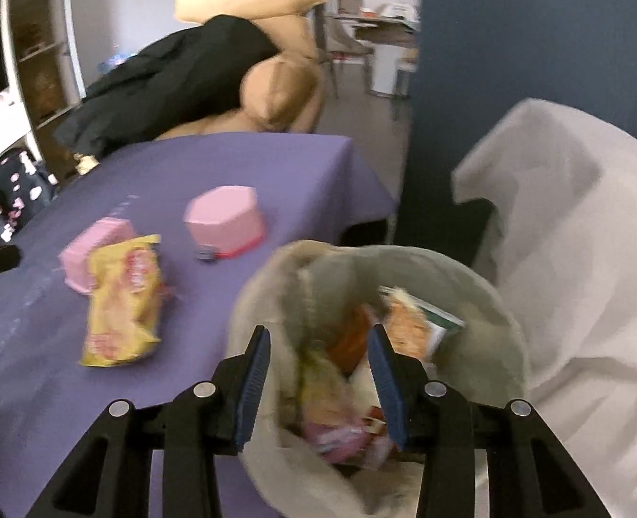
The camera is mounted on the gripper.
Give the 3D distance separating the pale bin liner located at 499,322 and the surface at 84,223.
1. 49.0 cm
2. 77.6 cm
1
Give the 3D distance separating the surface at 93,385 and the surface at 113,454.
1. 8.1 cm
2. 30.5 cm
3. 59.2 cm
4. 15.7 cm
4
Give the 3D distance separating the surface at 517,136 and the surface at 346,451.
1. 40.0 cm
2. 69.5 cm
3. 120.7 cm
1
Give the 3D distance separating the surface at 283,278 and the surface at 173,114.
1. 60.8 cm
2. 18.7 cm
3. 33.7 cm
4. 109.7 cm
1
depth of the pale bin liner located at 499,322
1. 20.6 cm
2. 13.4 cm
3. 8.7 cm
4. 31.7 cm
1
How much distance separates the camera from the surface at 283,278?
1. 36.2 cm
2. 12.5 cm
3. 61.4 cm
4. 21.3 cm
4
